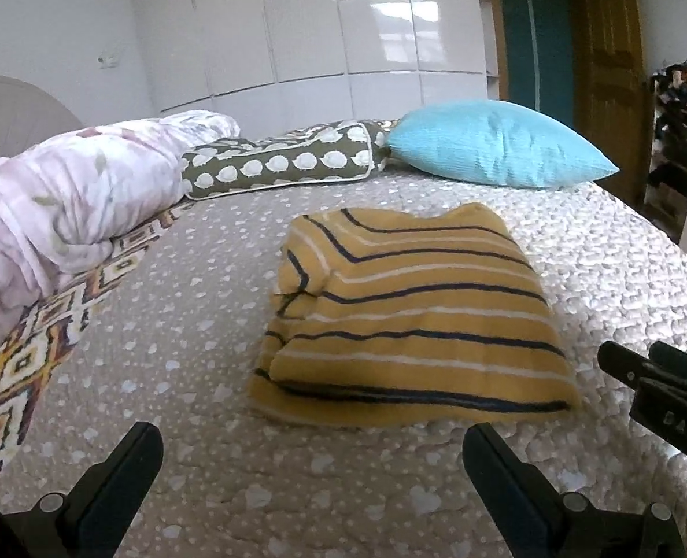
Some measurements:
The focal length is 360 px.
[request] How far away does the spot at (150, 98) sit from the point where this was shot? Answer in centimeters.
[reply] 191.8 centimeters.
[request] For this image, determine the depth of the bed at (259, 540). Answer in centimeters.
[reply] 15.0 centimeters.
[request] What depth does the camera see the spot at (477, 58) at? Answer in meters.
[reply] 1.796 meters.
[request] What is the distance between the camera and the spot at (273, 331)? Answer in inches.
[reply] 10.6 inches.
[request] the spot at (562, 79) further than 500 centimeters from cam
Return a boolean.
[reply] False
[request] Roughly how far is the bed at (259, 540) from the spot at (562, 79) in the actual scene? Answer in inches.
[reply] 144.3 inches.
